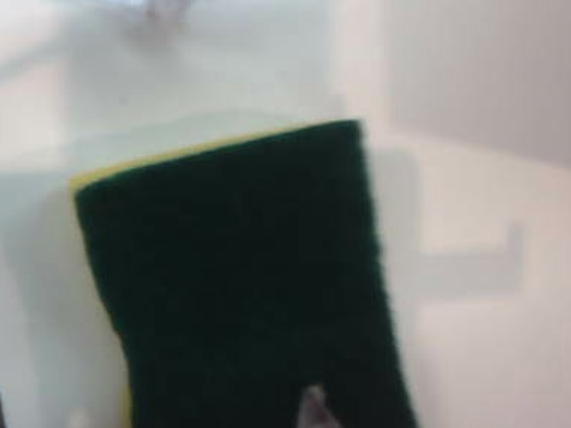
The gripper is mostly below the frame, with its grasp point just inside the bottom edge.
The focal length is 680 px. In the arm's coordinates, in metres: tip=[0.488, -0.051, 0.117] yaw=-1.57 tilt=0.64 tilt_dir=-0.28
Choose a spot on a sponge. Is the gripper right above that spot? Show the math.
Sponge: pixel (235, 254)
Spot straight below the gripper: (116, 335)
Gap right in the picture: about 0.026 m
Gap up in the picture: about 0.020 m
Picture right, in the arm's axes = (cos(yaw), sin(yaw)) = (cos(-1.57), sin(-1.57)) = (0.001, -1.000)
Picture up, in the arm's axes = (-sin(yaw), cos(yaw)) = (1.000, 0.001)
Move = gap right * picture right + gap up * picture up = 0.026 * (0.001, -1.000) + 0.020 * (1.000, 0.001) = (0.020, -0.026) m
Target = tip + move = (0.488, -0.051) + (0.020, -0.026) = (0.508, -0.077) m
Length of the move = sqrt(0.020^2 + (-0.026)^2) = 0.033 m
Lined up (within 0.02 m)? 0.033 >= 0.02, so no
